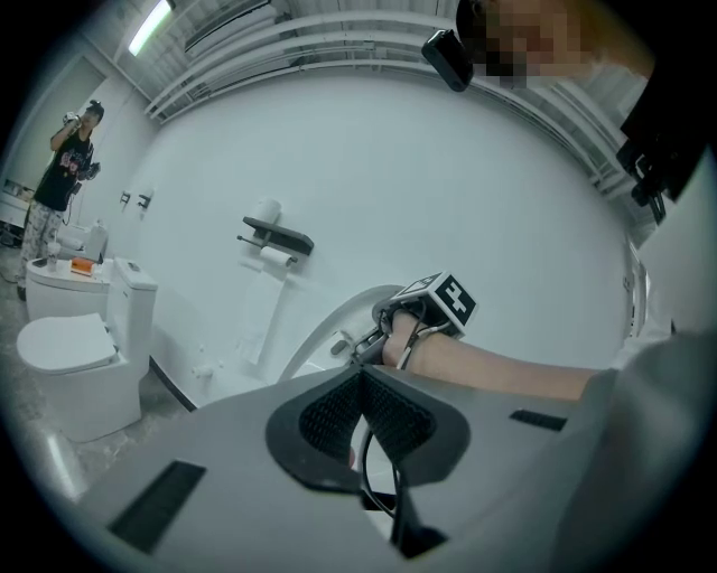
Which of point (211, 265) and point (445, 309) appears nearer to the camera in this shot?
point (445, 309)

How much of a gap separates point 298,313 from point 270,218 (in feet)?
1.233

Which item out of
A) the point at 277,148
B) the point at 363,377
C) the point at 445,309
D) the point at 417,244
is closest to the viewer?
the point at 363,377

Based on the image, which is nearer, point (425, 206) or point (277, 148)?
point (425, 206)

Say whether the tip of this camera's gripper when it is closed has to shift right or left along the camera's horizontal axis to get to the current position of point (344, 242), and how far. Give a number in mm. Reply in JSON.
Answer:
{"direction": "left", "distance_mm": 60}

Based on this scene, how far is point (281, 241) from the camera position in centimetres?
58.5

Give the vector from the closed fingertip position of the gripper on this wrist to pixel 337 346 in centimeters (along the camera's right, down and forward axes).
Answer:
(-5.1, 7.2, 22.3)

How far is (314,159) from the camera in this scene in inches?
25.83

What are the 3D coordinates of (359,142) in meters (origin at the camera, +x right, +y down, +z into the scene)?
(0.001, -0.667, 0.650)

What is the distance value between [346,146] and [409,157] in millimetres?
292

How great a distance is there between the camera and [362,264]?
580 millimetres

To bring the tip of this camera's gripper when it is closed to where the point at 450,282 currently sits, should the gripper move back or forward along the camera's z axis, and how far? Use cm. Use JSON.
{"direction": "forward", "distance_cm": 8.6}

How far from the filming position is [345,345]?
33.9 cm

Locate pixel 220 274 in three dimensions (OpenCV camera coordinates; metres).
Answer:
(-0.614, -0.047, 0.625)

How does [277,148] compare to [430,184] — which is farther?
[277,148]

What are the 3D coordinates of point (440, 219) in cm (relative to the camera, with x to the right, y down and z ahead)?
(31.1, -24.9, 58.1)

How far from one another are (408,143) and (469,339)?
876 mm

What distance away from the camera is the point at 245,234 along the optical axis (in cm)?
63.6

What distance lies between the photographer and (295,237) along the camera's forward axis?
512 mm

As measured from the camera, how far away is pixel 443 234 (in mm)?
574

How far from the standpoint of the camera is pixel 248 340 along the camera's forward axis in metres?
0.516

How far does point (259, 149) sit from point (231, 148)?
28.9 cm

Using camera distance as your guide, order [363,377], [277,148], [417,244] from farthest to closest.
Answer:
1. [277,148]
2. [417,244]
3. [363,377]

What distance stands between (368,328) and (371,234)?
346mm

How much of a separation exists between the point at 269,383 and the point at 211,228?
2.554 feet

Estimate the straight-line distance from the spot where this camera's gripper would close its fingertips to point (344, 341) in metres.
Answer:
0.242

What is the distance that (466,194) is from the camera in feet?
1.927
